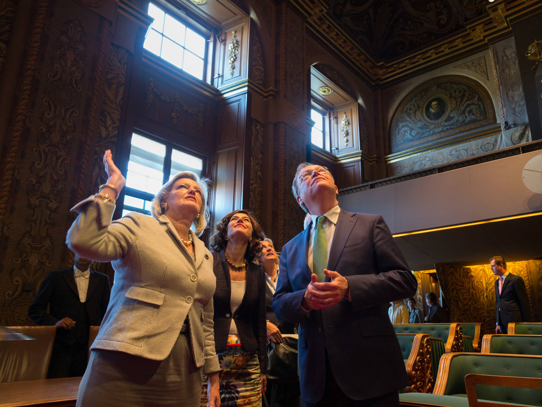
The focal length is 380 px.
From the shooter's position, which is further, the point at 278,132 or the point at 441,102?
the point at 441,102

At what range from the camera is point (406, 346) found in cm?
322

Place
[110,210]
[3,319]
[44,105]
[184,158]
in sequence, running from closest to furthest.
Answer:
[110,210] < [3,319] < [44,105] < [184,158]

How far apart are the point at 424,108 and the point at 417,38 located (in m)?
2.01

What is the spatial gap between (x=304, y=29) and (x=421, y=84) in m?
3.99

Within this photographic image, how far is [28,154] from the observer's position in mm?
4086

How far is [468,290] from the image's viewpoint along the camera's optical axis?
8.95 m

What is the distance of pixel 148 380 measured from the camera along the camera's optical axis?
1.19 m

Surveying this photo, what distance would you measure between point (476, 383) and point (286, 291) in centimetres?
82

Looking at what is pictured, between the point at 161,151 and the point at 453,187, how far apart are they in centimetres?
546

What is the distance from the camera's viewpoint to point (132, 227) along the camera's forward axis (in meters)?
1.31

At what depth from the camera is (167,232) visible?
145cm

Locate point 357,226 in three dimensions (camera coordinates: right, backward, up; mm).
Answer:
(339, -1494, -90)

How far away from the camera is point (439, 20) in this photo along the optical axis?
10.3m

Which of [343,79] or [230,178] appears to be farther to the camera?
[343,79]

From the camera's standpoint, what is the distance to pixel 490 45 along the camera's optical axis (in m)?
9.62

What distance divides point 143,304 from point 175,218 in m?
0.47

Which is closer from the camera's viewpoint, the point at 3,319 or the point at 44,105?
the point at 3,319

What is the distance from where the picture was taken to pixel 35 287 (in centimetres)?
389

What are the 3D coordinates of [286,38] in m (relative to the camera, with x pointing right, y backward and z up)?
(0.34, -8.31, 3.60)

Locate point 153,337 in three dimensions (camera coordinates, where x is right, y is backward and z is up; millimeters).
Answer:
(-375, -1199, -423)

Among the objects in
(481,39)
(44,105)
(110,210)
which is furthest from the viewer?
(481,39)

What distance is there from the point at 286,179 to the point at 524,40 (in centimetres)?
636
